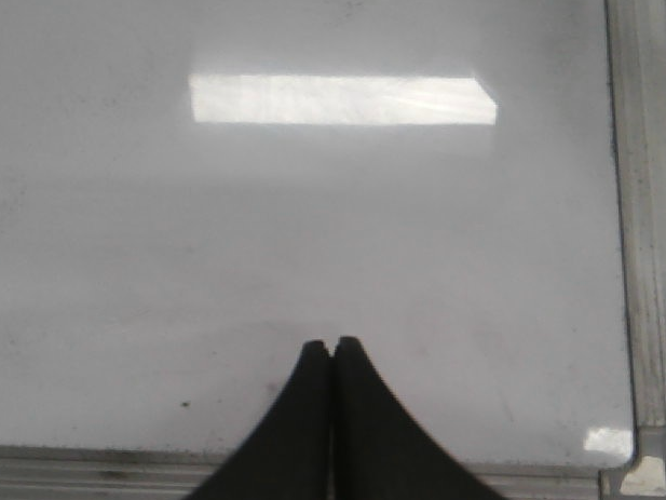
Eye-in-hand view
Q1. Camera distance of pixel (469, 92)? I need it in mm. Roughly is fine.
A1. Roughly 161 mm

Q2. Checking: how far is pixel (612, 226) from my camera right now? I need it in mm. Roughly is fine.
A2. Roughly 156 mm

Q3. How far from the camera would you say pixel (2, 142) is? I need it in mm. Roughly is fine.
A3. Roughly 152 mm

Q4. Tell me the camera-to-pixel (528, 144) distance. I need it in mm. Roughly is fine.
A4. Roughly 159 mm

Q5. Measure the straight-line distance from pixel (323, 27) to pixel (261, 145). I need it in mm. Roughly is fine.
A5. Roughly 42 mm

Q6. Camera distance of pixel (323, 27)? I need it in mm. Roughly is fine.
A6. Roughly 162 mm

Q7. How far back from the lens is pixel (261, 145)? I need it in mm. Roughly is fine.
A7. Roughly 155 mm

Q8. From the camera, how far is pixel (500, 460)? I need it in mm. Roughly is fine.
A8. Roughly 142 mm

